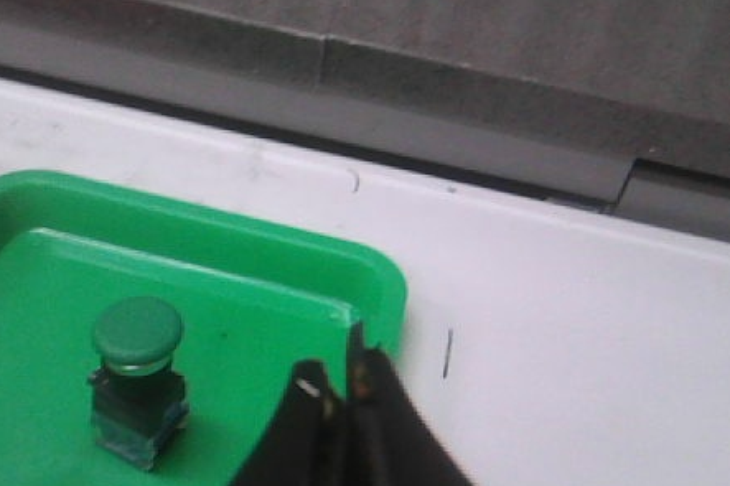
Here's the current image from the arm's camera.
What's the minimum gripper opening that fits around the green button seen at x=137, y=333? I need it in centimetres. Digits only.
3.6

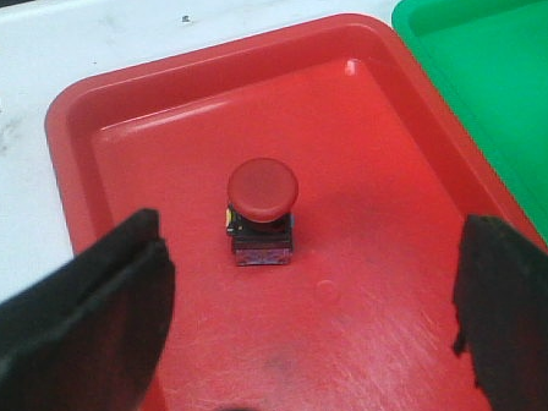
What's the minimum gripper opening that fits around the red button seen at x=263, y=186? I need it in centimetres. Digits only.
3.7

